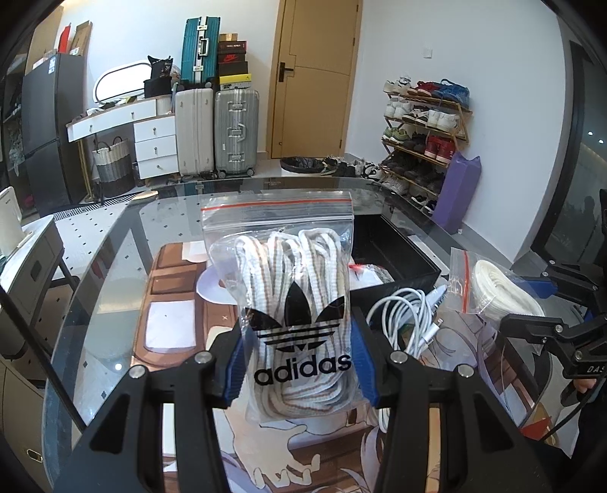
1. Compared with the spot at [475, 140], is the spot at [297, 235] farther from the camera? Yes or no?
no
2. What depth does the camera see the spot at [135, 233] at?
Somewhere near 32.8 centimetres.
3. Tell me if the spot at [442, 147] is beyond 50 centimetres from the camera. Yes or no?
yes
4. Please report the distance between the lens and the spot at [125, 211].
Its depth is about 39.0 centimetres.
